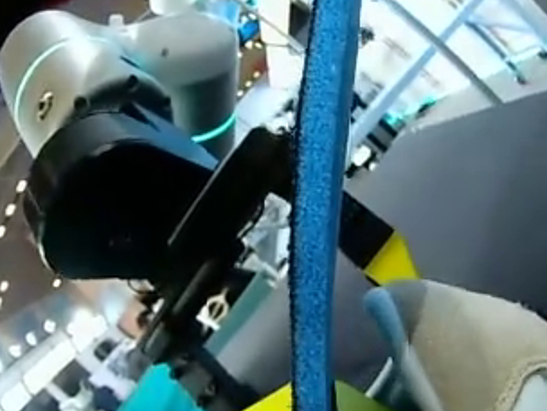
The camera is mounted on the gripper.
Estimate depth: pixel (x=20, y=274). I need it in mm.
5300 millimetres
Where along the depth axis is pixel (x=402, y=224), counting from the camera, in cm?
48.5 centimetres
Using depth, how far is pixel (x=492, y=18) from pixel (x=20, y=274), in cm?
705.5 centimetres
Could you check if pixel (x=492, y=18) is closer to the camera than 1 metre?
nope
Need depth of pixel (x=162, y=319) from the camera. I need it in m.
0.182 metres
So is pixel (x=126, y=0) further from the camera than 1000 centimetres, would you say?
nope
